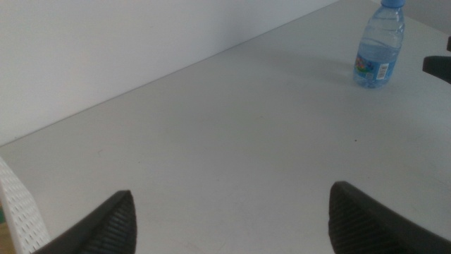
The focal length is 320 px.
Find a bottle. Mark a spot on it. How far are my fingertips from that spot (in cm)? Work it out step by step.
Where the fingertips would meet: at (236, 210), depth ≈ 11.9 cm
Bottle: at (378, 46), depth ≈ 51.1 cm
Ahead = object depth - fingertip depth = 51.1 - 11.9 = 39.2 cm
Right of the fingertips ≈ 23.9 cm
Down from the fingertips ≈ -15.9 cm
Distance = sqrt(ahead^2 + right^2 + down^2) = sqrt(39.2^2 + 23.9^2 + (-15.9)^2) = 48.6 cm
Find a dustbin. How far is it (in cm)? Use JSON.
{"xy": [17, 204], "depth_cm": 36.9}
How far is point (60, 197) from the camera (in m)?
0.477
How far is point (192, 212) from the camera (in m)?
0.439
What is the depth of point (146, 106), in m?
0.604
